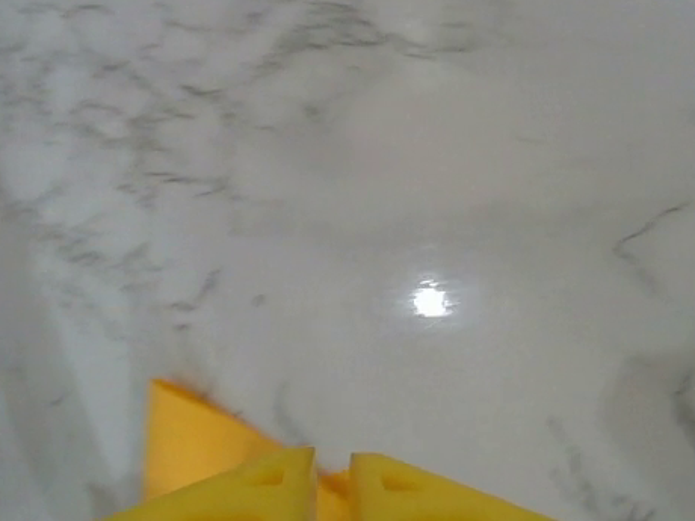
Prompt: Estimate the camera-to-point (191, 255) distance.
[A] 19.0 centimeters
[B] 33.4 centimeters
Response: [A] 19.0 centimeters

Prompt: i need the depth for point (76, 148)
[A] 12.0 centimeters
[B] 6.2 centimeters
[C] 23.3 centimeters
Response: [C] 23.3 centimeters

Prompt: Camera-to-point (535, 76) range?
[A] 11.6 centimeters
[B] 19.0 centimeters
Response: [A] 11.6 centimeters

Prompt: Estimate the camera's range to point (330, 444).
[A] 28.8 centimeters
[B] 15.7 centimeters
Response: [B] 15.7 centimeters

